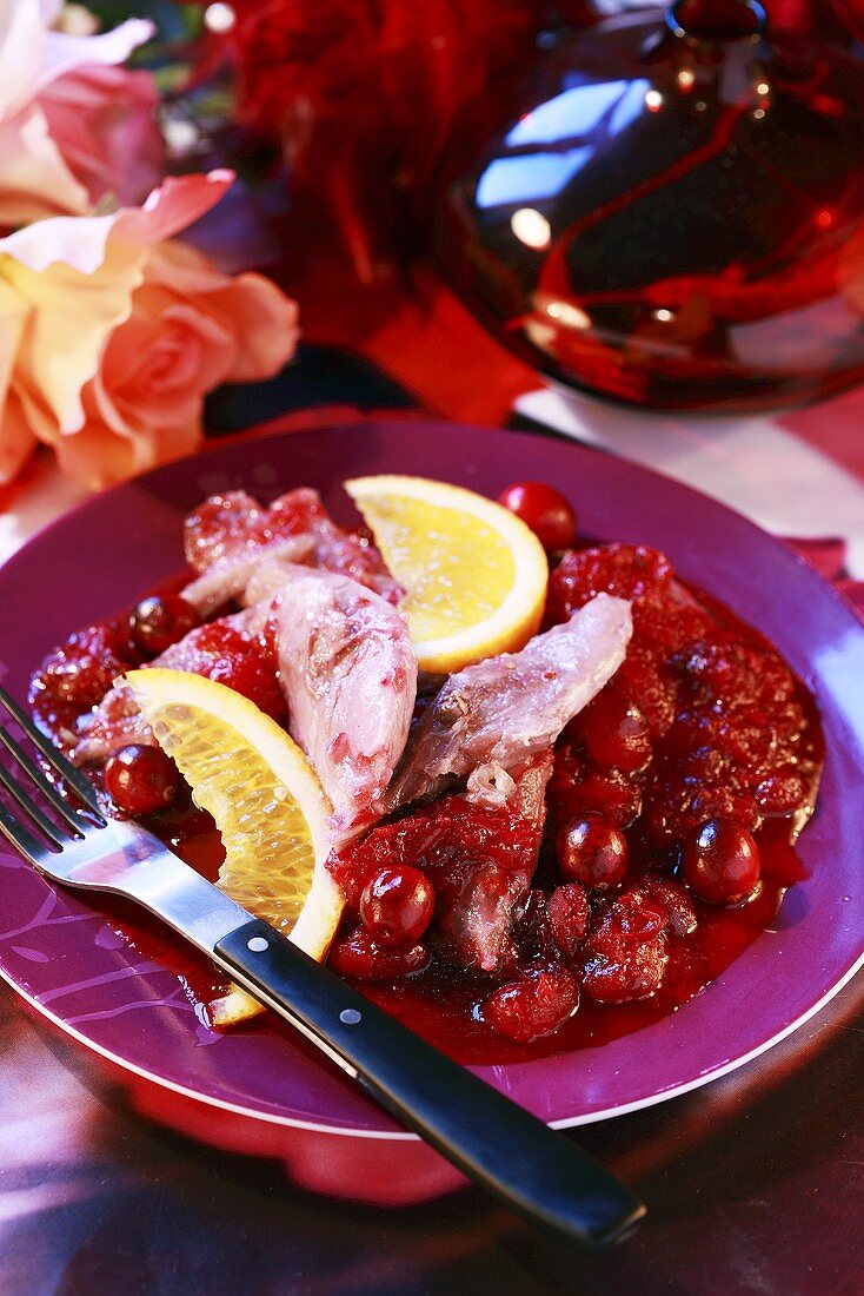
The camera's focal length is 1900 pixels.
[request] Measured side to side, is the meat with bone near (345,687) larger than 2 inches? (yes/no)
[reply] No.
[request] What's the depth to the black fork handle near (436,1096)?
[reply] The depth is 15.7 inches.
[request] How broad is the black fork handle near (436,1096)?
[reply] It measures about 0.6 inches.
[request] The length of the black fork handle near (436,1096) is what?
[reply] I'd guess 4.1 inches.
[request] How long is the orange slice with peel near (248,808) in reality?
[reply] Maybe 3.1 inches.
